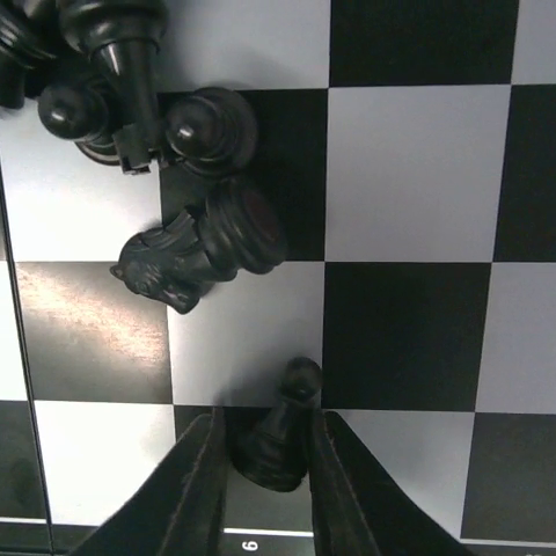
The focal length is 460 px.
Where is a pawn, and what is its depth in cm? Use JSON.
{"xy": [268, 454], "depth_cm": 9.0}
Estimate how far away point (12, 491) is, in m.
0.11
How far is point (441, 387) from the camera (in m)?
0.09
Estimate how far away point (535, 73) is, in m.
0.08
